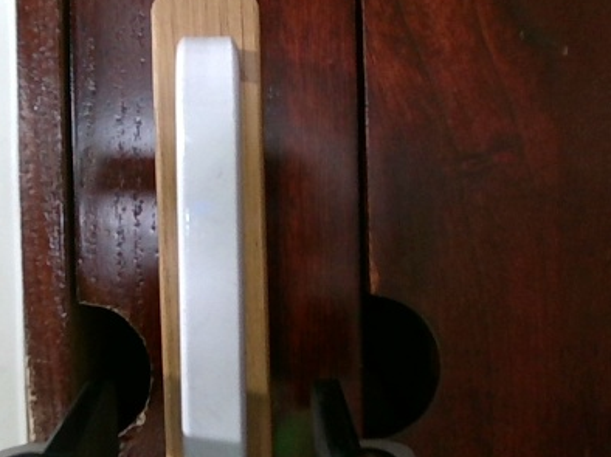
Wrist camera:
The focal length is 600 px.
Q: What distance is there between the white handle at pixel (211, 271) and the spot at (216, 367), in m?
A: 0.022 meters
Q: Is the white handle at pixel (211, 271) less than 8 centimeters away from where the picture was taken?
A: no
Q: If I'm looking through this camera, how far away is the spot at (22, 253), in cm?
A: 16.1 centimeters
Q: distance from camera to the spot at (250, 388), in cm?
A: 16.2 centimeters
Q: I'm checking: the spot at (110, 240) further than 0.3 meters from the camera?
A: no
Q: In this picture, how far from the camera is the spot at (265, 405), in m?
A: 0.167 meters
